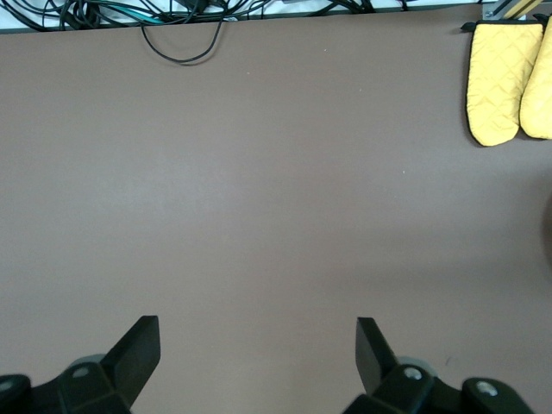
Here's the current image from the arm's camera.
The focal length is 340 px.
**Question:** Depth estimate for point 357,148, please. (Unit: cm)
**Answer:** 64.1

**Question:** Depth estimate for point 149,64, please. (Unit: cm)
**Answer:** 64.5

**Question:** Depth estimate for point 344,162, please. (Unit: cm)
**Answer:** 64.1

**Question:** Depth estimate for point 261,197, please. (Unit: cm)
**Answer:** 64.2

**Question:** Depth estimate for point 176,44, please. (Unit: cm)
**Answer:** 64.4

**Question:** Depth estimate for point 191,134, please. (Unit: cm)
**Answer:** 64.4

